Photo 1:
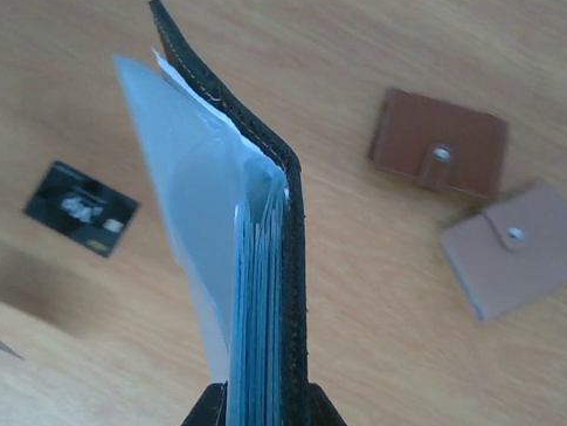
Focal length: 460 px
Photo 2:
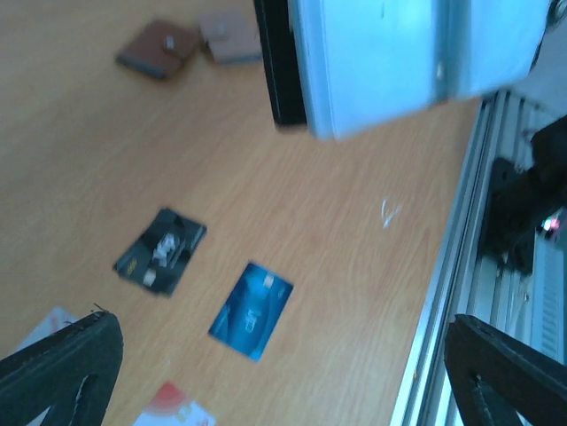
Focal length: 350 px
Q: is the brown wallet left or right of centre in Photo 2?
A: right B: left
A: B
